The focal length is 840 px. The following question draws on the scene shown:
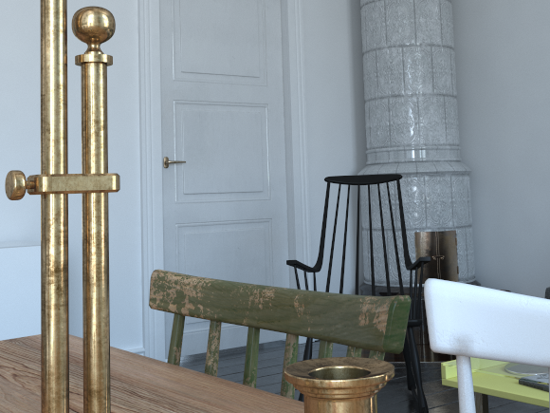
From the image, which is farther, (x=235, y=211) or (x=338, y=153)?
(x=338, y=153)

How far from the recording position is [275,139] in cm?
529

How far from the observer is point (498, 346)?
72 centimetres

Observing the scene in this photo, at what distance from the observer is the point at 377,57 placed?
206 inches

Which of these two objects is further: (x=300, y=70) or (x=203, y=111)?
(x=300, y=70)

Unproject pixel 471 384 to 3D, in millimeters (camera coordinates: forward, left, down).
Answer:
(726, -167, 150)

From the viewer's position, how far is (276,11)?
17.4ft

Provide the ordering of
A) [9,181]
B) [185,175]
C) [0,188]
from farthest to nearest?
[185,175] → [0,188] → [9,181]

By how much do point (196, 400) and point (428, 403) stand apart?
9.89 feet

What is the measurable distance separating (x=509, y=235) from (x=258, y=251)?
1.57 meters

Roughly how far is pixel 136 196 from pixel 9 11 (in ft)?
3.90

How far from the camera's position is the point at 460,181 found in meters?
5.19

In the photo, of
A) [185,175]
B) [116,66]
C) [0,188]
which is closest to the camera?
[0,188]

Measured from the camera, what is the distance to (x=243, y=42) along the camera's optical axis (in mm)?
5149

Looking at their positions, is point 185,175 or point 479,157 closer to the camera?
point 185,175

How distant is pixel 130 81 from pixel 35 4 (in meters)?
0.66

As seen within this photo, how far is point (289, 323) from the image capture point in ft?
3.20

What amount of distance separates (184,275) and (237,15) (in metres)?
4.21

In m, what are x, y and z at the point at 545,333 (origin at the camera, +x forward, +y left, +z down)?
(0.70, -0.22, 0.10)

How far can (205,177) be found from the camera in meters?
4.99

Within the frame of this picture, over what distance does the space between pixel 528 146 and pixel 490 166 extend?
1.06ft

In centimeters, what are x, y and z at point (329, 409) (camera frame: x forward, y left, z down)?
(24, -2, 5)

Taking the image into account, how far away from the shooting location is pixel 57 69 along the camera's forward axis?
1.14 feet
